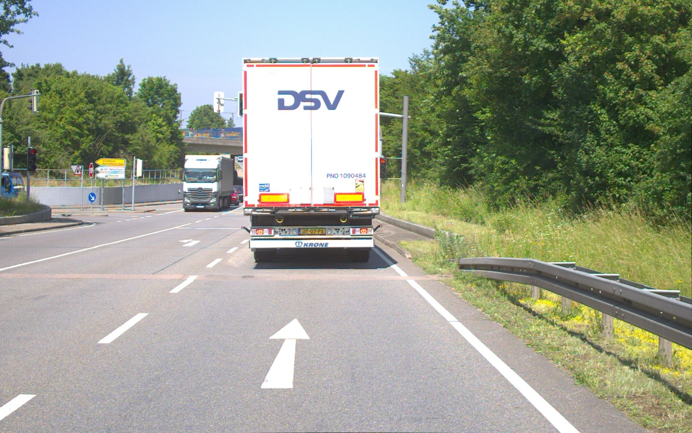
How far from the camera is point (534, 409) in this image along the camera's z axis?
8.58 m

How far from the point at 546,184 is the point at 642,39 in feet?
32.7

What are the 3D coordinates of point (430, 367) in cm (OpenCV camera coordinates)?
(75, 132, 1059)

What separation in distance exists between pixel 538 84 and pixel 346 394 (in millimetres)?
28690

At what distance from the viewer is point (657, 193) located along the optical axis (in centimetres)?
2357

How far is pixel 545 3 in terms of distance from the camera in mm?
33995

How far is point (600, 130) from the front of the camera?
29759 millimetres

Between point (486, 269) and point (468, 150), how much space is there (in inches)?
1238

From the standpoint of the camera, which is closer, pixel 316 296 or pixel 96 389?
pixel 96 389

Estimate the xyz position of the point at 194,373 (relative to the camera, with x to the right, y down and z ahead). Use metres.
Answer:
(-1.24, 1.33, 10.26)

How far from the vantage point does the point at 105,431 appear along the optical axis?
7.67 m

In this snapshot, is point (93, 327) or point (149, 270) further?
point (149, 270)

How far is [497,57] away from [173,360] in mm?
30321

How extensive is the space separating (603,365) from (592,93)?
66.8ft

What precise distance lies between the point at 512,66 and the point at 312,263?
54.8ft

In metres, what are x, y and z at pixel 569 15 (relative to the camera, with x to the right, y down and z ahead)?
(6.19, -5.36, 33.85)

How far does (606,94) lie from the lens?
30.7 meters

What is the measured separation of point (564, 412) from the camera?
8.45 metres

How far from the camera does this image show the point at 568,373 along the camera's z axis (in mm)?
10280

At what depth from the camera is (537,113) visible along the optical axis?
39463 mm

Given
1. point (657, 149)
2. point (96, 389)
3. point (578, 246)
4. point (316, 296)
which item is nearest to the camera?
point (96, 389)

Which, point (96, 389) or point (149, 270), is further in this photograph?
point (149, 270)

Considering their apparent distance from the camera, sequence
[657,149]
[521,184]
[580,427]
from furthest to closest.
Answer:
[521,184], [657,149], [580,427]
